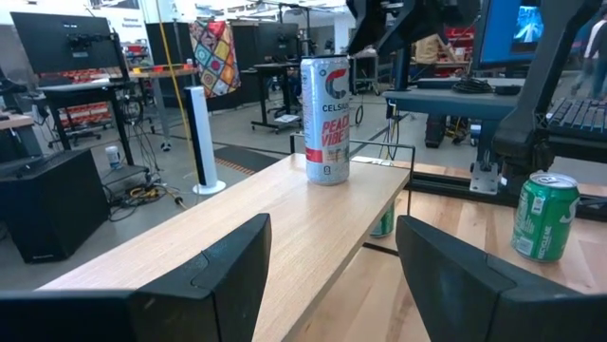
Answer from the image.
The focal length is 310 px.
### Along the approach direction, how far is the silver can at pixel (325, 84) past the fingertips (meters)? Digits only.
0.264

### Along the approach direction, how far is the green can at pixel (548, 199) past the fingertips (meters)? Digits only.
0.281

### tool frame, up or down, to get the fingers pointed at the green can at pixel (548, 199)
down

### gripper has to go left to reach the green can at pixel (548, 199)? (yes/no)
no

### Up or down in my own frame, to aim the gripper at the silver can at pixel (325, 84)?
up

